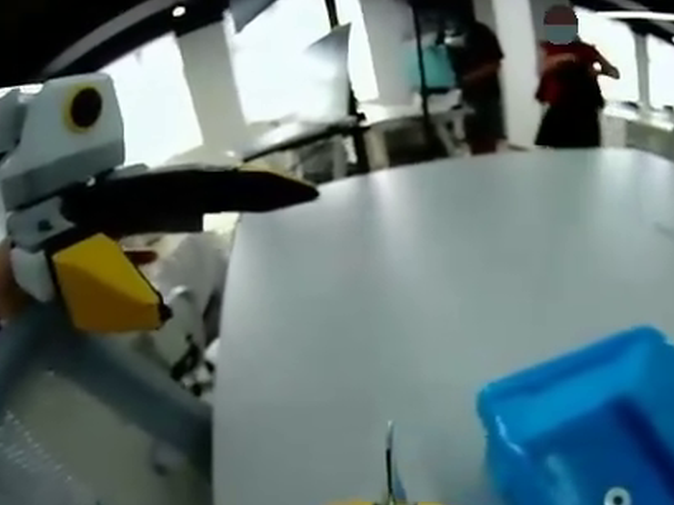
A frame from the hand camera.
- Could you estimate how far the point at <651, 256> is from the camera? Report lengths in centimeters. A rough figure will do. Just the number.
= 28
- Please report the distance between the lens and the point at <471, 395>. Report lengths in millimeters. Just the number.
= 193
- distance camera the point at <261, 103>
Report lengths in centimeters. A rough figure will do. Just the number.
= 372
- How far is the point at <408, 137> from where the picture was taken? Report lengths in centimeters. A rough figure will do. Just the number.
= 259
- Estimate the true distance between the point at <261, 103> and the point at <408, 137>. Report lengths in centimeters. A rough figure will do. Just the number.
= 199
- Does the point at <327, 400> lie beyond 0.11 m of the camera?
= Yes.
